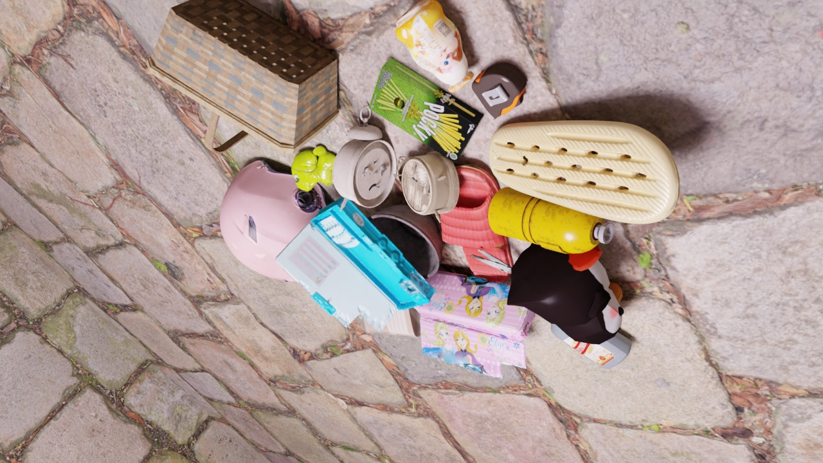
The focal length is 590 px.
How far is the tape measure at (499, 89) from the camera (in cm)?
72.1
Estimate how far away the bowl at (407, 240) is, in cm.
98.8
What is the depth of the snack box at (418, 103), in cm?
81.2
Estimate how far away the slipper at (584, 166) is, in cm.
71.3
